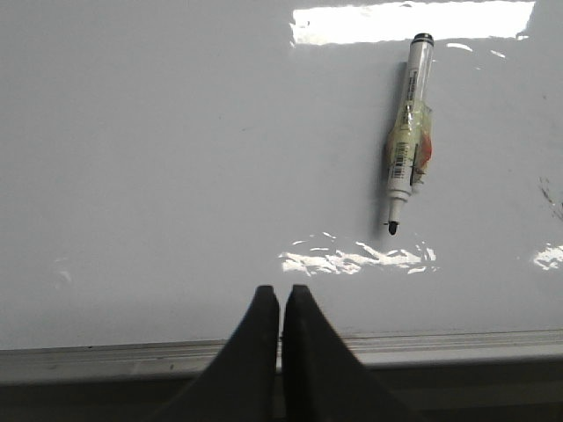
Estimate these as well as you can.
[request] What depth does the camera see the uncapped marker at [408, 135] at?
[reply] 10.6 in
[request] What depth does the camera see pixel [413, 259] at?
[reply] 10.9 in
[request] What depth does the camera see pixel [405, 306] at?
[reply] 10.6 in
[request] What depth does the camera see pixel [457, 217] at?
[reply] 11.1 in
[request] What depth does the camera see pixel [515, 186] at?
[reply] 11.4 in
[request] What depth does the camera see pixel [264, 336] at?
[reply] 3.4 in
